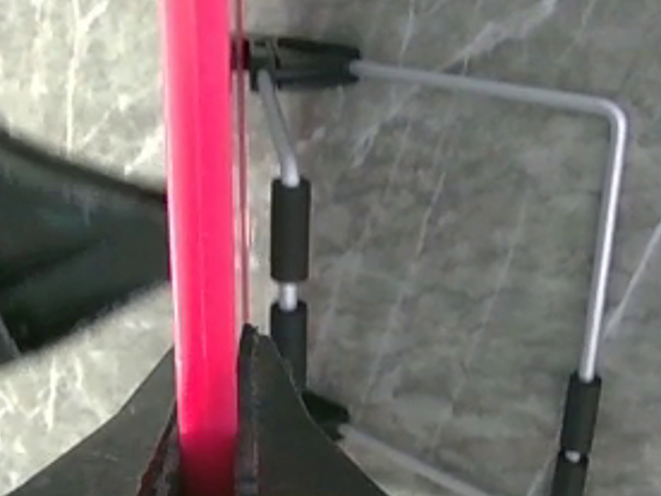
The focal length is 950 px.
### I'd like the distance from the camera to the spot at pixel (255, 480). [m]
0.089

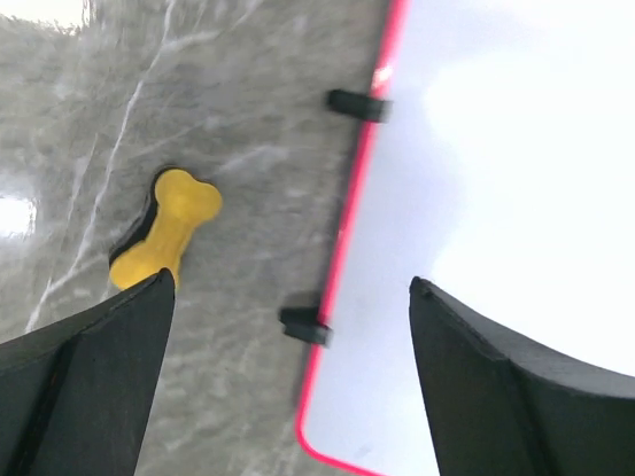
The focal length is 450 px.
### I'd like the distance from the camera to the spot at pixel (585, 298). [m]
0.266

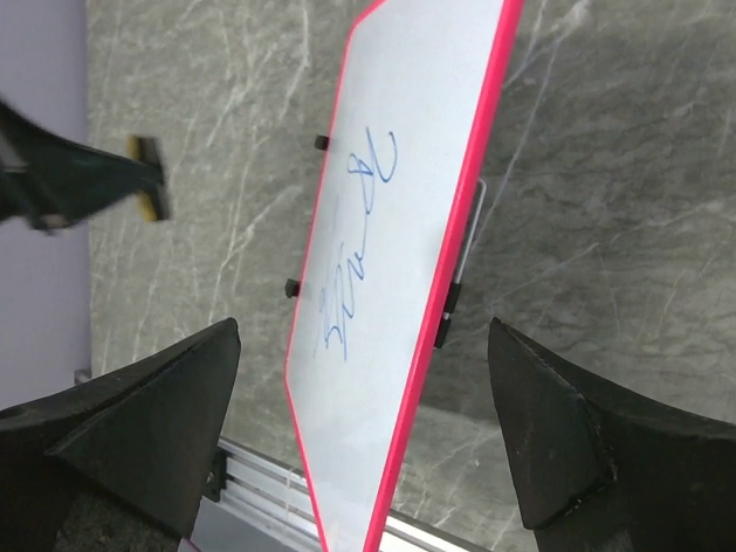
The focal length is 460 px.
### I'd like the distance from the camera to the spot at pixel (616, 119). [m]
0.315

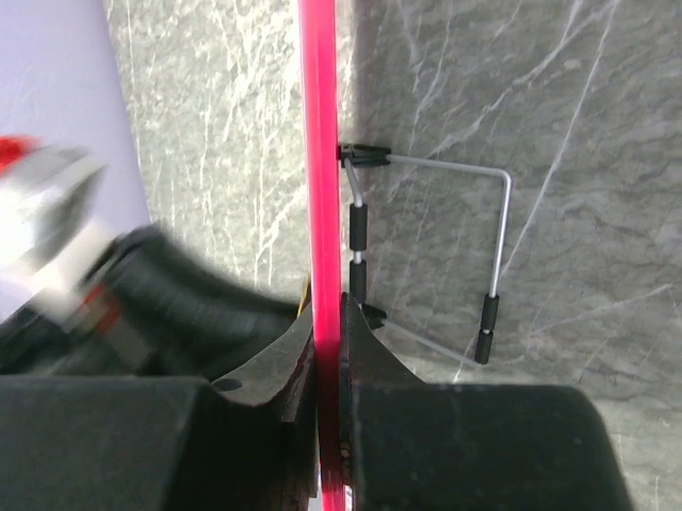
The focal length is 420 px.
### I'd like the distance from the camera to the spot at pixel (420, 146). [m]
0.316

